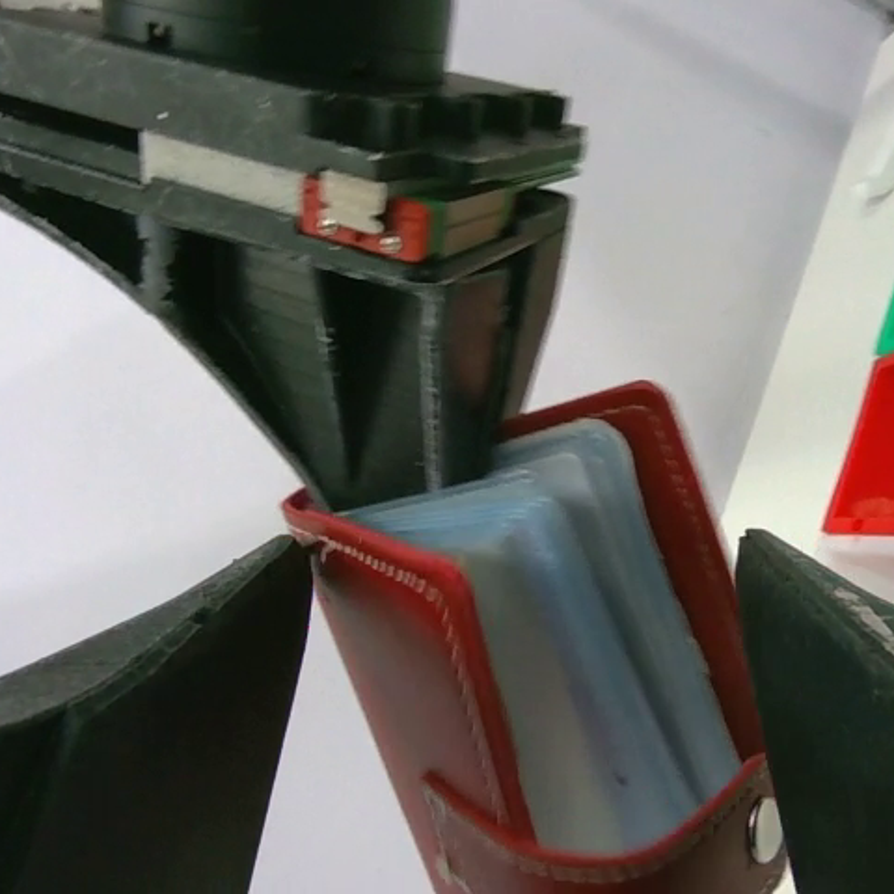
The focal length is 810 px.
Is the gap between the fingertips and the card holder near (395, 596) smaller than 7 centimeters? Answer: yes
